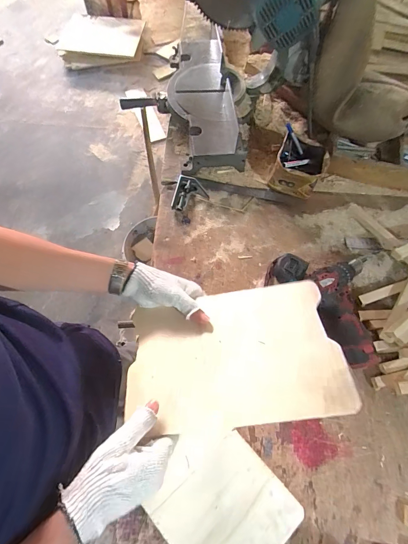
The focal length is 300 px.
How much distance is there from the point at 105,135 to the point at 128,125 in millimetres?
156

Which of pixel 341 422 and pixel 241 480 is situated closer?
pixel 241 480

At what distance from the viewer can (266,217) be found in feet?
2.295

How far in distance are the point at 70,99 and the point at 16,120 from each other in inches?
13.81

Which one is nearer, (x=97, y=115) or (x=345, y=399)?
(x=345, y=399)

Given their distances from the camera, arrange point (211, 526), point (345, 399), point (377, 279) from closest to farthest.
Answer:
point (345, 399)
point (211, 526)
point (377, 279)

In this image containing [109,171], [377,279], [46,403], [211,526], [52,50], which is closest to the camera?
[46,403]

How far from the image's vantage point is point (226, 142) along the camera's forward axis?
26.95 inches

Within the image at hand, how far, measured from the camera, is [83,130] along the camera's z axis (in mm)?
1745

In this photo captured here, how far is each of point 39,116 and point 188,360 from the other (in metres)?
1.981

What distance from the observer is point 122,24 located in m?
1.872

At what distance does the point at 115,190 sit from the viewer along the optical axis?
5.176 ft

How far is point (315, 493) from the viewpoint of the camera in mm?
500

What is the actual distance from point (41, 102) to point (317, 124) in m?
1.771

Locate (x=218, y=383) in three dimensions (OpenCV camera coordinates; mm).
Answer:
(19, 149, 403)

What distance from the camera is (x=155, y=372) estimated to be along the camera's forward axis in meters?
0.413

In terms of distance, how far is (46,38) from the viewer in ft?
6.534

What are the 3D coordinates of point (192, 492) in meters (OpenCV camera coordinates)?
(-0.019, 0.353, 0.487)

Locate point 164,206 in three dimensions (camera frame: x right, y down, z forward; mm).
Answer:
(-94, -157, 716)

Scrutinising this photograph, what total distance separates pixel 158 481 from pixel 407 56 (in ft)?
3.260

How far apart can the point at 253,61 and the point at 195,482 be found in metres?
0.986

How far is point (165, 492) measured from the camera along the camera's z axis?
486mm

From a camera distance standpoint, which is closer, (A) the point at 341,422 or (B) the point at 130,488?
(B) the point at 130,488
